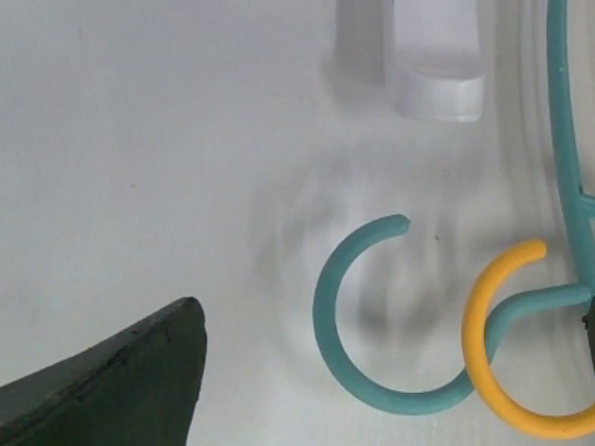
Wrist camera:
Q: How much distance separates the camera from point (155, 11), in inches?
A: About 9.2 inches.
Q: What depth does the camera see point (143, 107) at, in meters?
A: Its depth is about 0.228 meters.
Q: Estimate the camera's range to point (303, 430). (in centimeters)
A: Depth: 20.9 centimeters.
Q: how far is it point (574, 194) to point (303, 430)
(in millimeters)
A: Looks like 122 millimeters.
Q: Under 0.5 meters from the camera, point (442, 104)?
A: Yes.
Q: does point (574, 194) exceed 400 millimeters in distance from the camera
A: No.
